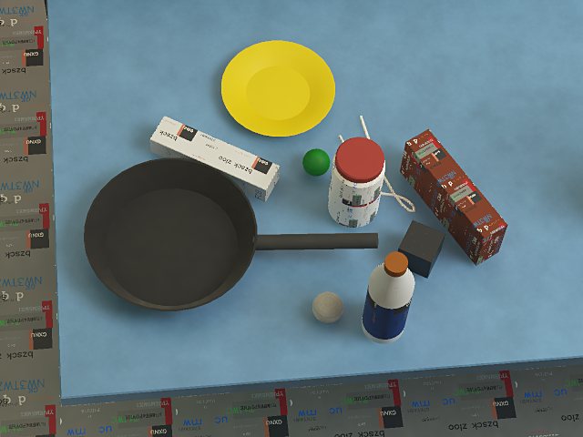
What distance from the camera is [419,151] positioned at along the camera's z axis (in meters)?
2.191

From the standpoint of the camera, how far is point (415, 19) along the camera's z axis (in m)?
2.401

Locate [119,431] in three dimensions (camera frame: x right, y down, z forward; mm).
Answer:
(-306, 380, 2779)

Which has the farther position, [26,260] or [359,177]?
[26,260]

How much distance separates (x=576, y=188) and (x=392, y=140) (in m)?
0.276

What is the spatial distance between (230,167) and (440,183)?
0.981 ft

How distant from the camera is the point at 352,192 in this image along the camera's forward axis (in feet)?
6.988

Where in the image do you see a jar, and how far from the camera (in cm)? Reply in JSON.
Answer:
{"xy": [356, 182], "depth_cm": 211.1}

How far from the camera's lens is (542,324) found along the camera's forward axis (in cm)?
216.5

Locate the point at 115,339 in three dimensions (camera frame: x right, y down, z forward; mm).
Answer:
(-241, 165, 2130)

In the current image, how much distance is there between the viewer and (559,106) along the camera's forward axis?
2335 millimetres

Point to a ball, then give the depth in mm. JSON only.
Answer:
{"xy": [327, 307], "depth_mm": 2120}

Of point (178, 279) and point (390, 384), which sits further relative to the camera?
point (390, 384)

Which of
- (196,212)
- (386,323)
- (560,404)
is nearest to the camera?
(386,323)

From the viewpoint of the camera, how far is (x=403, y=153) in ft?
7.503

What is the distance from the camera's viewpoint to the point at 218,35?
7.785 feet

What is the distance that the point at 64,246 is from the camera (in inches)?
86.39

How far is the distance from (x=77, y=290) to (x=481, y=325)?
56.1 cm

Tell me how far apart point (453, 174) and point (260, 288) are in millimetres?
312
